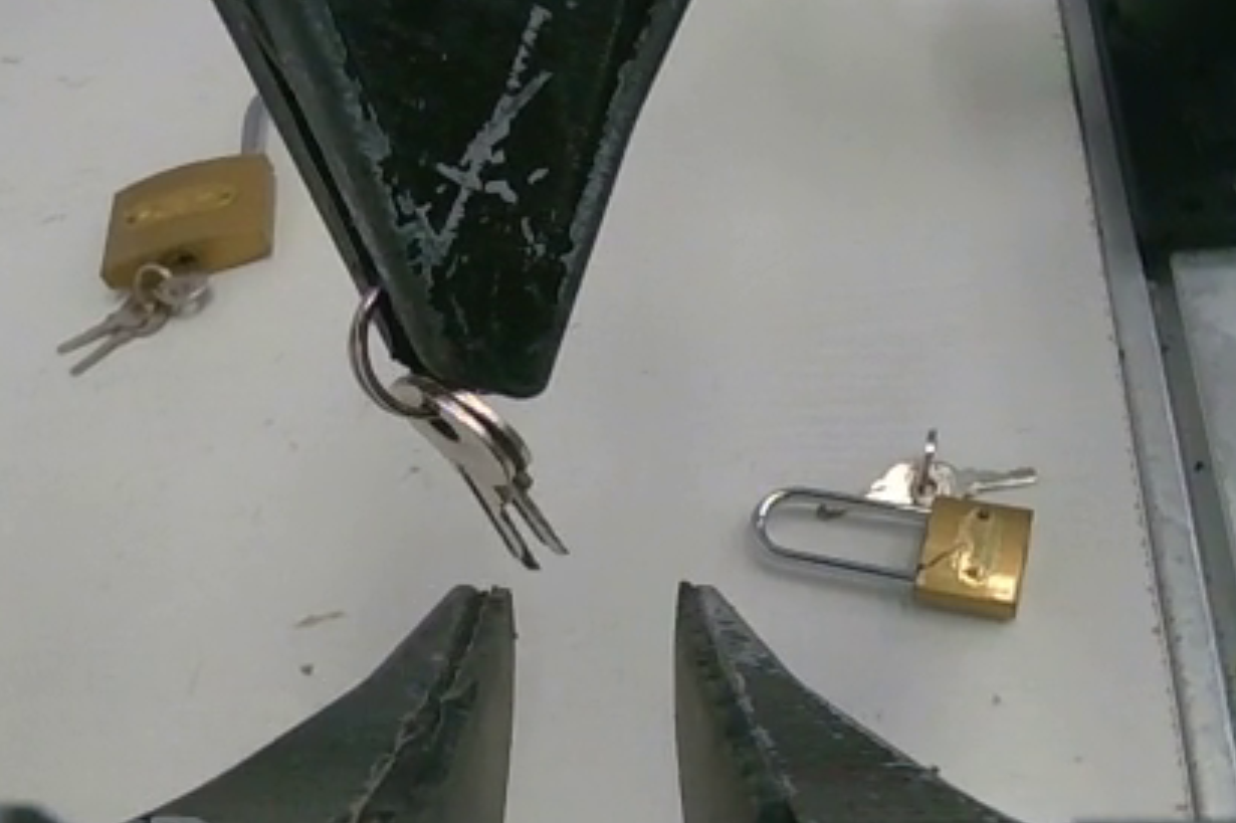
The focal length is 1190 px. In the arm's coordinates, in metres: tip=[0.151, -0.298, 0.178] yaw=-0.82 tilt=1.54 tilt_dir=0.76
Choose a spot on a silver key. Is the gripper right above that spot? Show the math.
Silver key: at (462, 429)
Going straight down, the gripper lands at: (590, 616)
Offset right in the picture ~ -0.003 m
Offset up in the picture ~ -0.003 m
Picture right, in the arm's axes = (cos(yaw), sin(yaw)) = (cos(-0.82), sin(-0.82)) = (0.682, -0.731)
Picture up, in the arm's axes = (-sin(yaw), cos(yaw)) = (0.731, 0.682)
Move = offset right * picture right + offset up * picture up = -0.003 * (0.682, -0.731) + (-0.003) * (0.731, 0.682) = (-0.004, 0.000) m
Target = tip + move = (0.151, -0.298) + (-0.004, 0.000) = (0.147, -0.298) m
Length of the move = sqrt((-0.004)**2 + 0.000**2) = 0.004 m
Lined up (within 0.02 m)? 0.004 < 0.02, so yes
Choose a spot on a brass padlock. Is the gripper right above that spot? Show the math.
Brass padlock: at (197, 218)
Going straight down, the gripper lands at: (590, 616)
Offset right in the picture ~ -0.194 m
Offset up in the picture ~ 0.278 m
Picture right, in the arm's axes = (cos(yaw), sin(yaw)) = (cos(-0.82), sin(-0.82)) = (0.682, -0.731)
Picture up, in the arm's axes = (-sin(yaw), cos(yaw)) = (0.731, 0.682)
Move = offset right * picture right + offset up * picture up = -0.194 * (0.682, -0.731) + 0.278 * (0.731, 0.682) = (0.071, 0.331) m
Target = tip + move = (0.151, -0.298) + (0.071, 0.331) = (0.222, 0.033) m
Length of the move = sqrt(0.071**2 + 0.331**2) = 0.339 m
Lined up (within 0.02 m)? 0.339 >= 0.02, so no
